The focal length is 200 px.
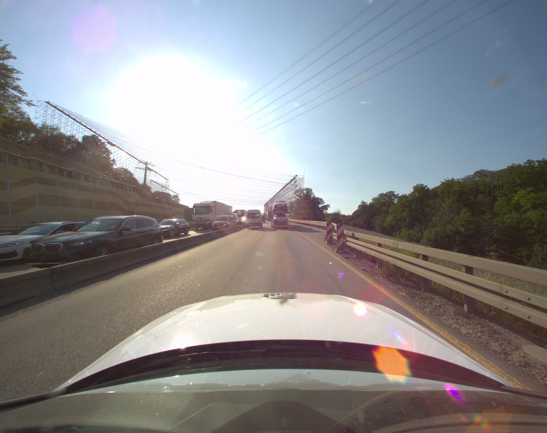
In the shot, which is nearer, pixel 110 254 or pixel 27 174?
pixel 110 254

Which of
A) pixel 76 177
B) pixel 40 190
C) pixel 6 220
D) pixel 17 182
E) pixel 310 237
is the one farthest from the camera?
pixel 76 177

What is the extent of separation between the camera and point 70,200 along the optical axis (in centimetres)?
5227

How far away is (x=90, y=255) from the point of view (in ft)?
20.6

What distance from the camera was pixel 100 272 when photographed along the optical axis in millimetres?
5554

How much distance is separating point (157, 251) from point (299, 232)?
1346 cm

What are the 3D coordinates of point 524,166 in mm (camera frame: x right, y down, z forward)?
(89415, -17567, 74038)

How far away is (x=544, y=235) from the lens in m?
36.1

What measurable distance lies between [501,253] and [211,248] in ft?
192

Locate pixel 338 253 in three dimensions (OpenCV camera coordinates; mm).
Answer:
(2615, 1588, 8707)

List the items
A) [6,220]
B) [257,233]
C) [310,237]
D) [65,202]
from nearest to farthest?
1. [310,237]
2. [257,233]
3. [6,220]
4. [65,202]

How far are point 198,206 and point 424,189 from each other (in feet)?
250

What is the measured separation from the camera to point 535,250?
117ft

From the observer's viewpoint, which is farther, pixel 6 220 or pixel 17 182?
pixel 17 182

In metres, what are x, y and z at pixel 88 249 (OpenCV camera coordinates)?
(-5.80, 1.04, 6.28)

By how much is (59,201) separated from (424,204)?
346ft

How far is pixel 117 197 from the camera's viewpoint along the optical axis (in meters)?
70.2

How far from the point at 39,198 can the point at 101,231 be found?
194ft

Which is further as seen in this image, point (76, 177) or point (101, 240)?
point (76, 177)

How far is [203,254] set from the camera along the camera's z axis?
29.1 feet

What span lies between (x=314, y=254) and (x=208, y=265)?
164 inches

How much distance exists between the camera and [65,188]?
5148cm

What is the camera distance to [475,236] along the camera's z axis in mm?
44106
